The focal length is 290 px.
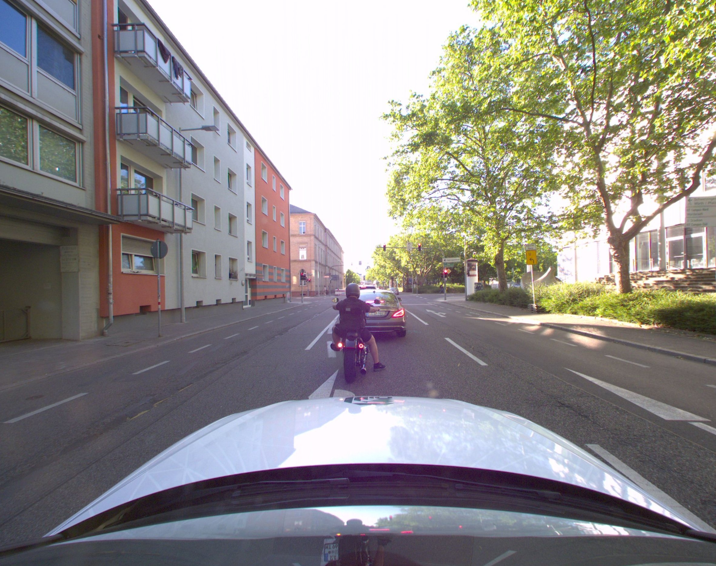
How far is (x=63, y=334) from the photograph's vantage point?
29.9 feet

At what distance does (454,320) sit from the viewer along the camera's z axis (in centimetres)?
1290

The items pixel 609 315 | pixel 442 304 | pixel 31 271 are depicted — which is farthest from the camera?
pixel 442 304

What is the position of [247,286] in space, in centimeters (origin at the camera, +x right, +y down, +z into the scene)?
(-815, 23, 2185)

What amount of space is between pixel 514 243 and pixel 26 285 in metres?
27.1

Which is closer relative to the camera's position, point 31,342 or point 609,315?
point 31,342

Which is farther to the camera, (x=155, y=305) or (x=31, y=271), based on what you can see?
(x=155, y=305)

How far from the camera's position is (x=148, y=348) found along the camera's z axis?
8471 mm

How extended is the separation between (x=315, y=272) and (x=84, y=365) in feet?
146

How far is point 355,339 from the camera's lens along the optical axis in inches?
200

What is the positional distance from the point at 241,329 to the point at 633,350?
39.5 feet

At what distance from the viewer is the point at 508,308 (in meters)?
17.5

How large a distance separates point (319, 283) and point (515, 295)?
4036 cm

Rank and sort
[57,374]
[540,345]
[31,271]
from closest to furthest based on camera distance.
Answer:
[57,374], [540,345], [31,271]

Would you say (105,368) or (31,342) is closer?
(105,368)

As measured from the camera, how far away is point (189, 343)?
29.3 ft

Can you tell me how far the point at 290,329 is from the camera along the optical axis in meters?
11.3

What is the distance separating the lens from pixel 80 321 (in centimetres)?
906

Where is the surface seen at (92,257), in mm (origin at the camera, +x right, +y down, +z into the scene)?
(-8384, -816, 9499)

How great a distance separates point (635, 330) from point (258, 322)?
559 inches

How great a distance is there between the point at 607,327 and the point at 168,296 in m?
16.6

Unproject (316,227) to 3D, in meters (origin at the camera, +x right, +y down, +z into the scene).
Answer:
(-7.16, -9.62, 51.68)

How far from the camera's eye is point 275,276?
1077 inches
